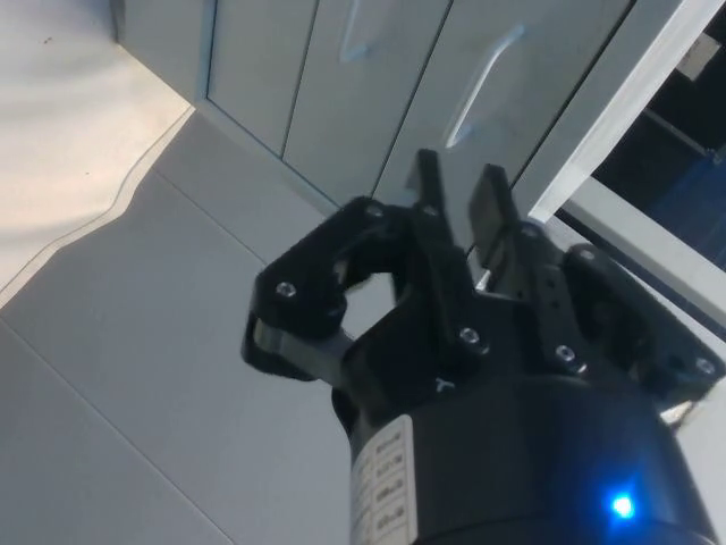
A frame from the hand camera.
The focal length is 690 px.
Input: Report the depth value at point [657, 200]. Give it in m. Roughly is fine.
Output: 2.05
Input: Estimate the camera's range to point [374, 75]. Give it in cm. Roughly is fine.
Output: 40
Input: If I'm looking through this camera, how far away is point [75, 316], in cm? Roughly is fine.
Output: 128
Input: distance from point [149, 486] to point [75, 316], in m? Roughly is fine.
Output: 0.34
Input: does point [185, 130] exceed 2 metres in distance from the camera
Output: no
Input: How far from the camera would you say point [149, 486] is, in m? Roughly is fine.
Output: 1.19
